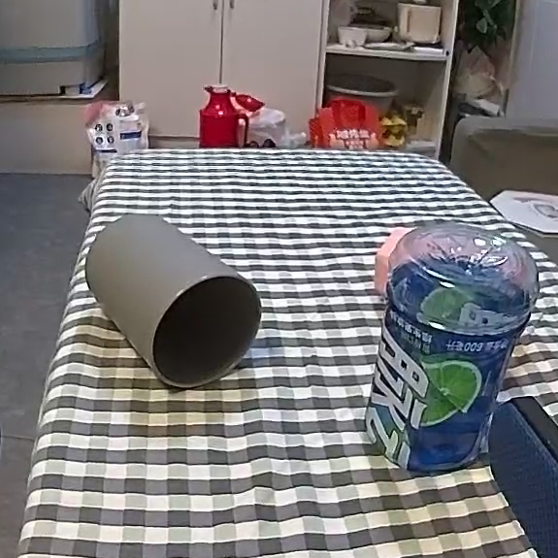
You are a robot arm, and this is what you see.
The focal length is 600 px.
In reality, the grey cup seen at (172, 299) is 68 mm wide.
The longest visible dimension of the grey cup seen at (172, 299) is 115 mm.
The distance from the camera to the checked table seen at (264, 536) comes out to 240 mm.
